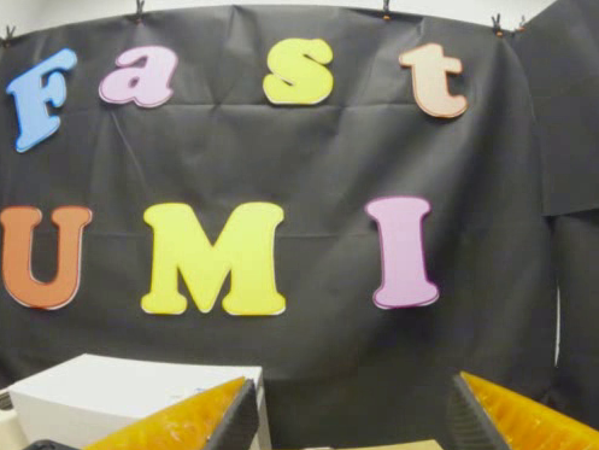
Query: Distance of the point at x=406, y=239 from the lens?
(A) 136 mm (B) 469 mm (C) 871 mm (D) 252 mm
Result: C
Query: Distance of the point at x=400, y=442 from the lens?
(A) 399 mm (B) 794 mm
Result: B
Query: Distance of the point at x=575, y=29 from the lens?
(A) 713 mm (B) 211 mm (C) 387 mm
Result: A
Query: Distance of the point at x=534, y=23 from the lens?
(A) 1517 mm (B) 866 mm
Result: B
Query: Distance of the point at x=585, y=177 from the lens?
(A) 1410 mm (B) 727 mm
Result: B
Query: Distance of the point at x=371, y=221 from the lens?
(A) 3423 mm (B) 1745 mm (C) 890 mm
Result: C
